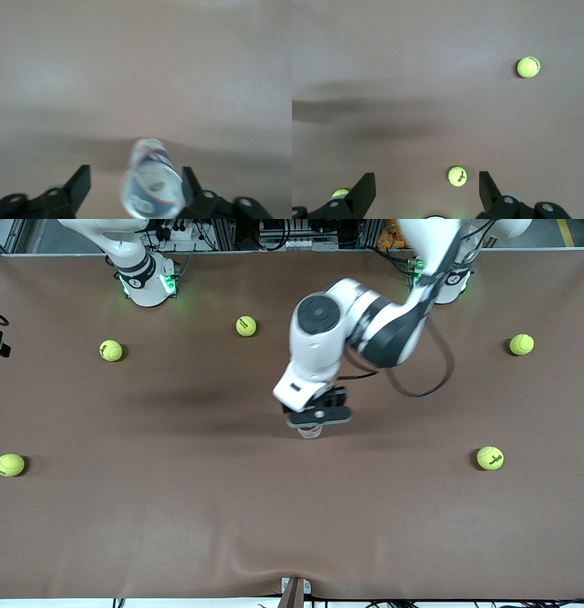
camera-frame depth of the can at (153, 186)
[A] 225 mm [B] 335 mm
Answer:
[A] 225 mm
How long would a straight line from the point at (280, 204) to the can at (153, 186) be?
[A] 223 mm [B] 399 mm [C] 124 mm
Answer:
[B] 399 mm
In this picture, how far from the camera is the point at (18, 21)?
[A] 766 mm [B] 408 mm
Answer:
[B] 408 mm
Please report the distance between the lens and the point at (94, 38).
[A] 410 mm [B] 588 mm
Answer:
[A] 410 mm
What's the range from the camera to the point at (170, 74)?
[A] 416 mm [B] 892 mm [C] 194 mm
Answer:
[A] 416 mm
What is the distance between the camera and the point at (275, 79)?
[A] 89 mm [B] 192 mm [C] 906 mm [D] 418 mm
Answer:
[D] 418 mm
